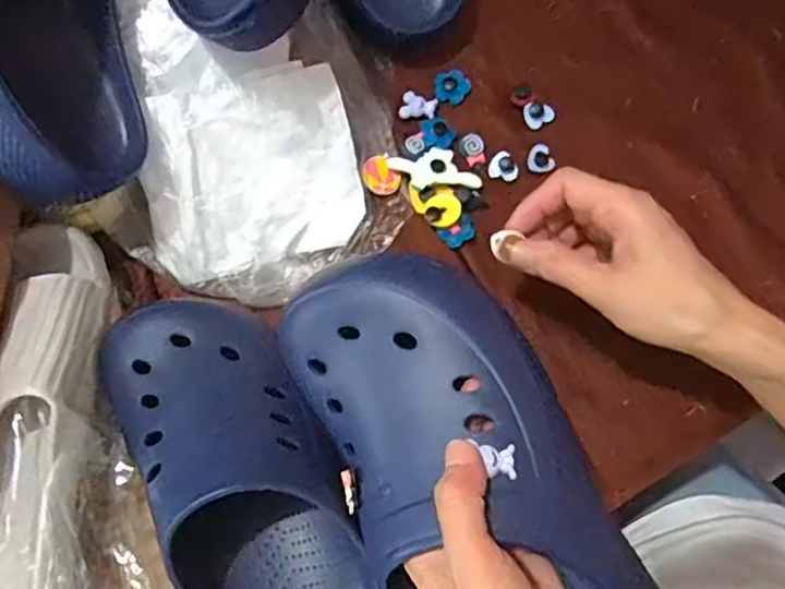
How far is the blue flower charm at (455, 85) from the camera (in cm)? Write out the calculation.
Edge pixels: (434, 87), (471, 87)
Actual size ≈ 2.7 cm
Size in the image = 471 - 434 = 37 px
Focal length ≈ 660 px
Depth = focal length · actual size / size in the image = 660 · 2.7 / 37 = 48.2 cm
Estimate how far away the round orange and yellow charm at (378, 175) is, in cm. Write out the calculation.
Edge pixels: (381, 154), (381, 196)
Actual size ≈ 2.8 cm
Size in the image = 196 - 154 = 42 px
Depth = focal length · actual size / size in the image = 660 · 2.8 / 42 = 44.0 cm
